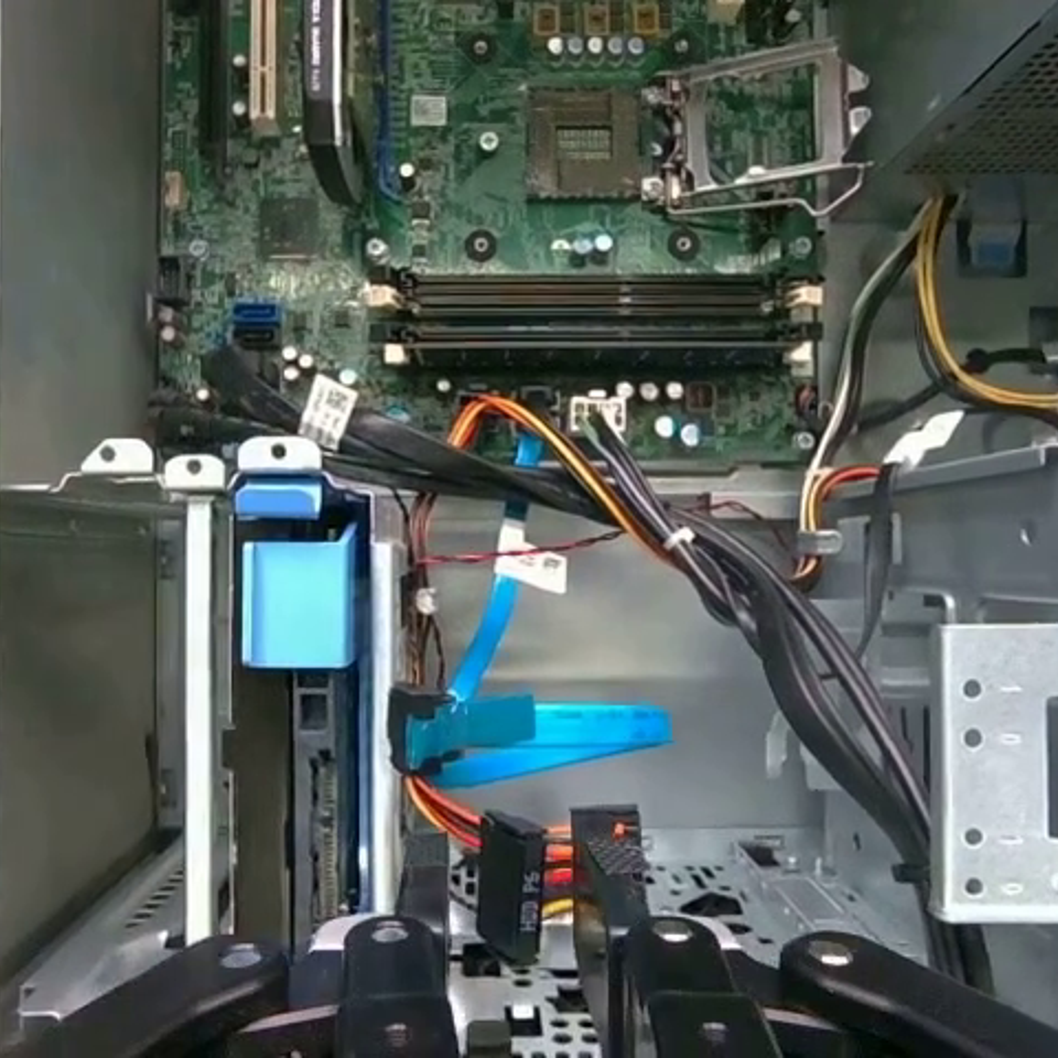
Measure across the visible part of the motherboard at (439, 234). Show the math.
Physical size: about 24.5 cm
Edges: (162, 234), (818, 234)
Size in pixels = 818 - 162 = 656 px
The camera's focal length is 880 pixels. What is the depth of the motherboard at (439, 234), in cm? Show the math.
Depth = focal length * physical size / size in pixels = 880 * 24.5 / 656 = 32.9 cm
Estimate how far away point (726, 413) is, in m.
0.323
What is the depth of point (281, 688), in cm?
18.7
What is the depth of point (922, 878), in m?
0.203
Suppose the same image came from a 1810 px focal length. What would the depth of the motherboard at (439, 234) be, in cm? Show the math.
Depth = focal length * physical size / size in pixels = 1810 * 24.5 / 656 = 67.6 cm
